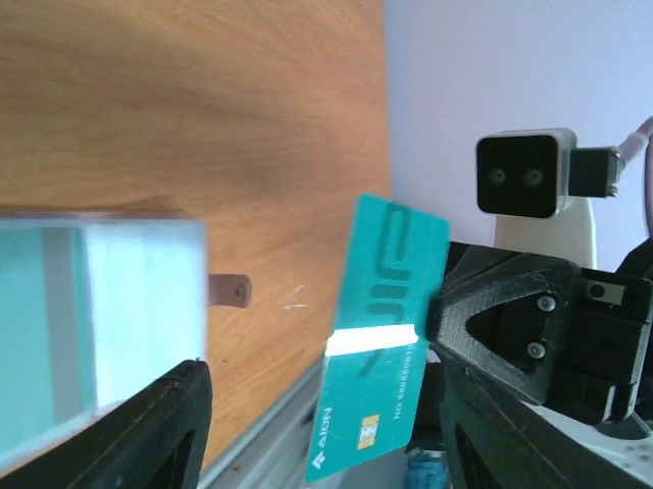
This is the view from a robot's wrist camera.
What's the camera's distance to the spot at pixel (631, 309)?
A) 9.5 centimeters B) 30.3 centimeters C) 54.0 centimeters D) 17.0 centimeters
D) 17.0 centimeters
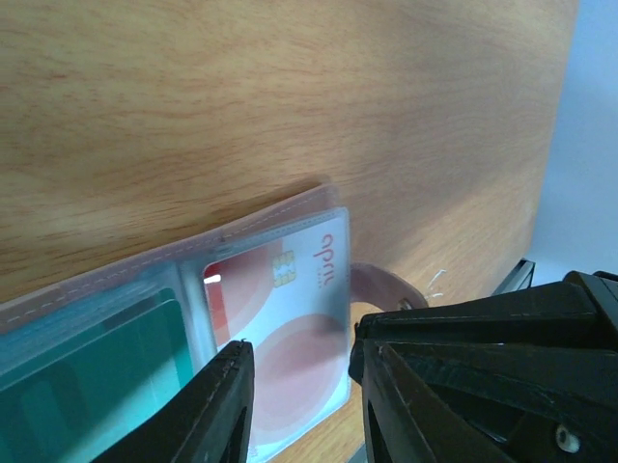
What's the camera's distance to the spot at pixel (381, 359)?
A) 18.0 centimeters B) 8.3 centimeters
B) 8.3 centimeters
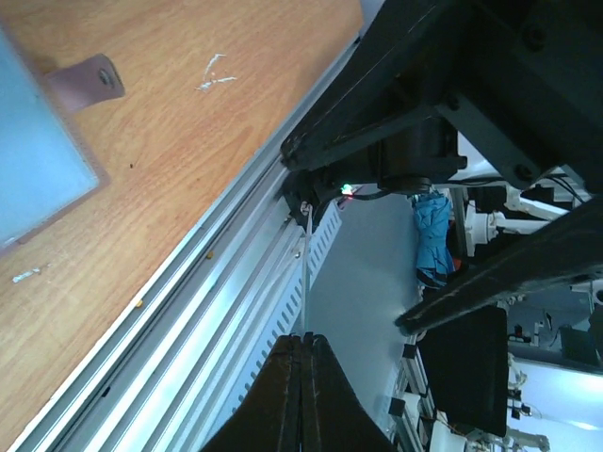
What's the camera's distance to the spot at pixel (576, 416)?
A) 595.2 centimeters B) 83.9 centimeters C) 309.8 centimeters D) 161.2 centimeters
C) 309.8 centimeters
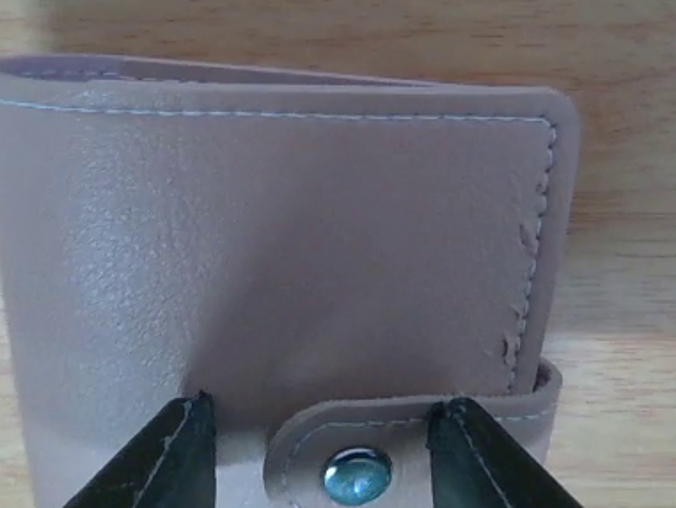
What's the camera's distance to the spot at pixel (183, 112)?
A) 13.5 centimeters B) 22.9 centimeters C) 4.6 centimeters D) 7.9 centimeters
D) 7.9 centimeters
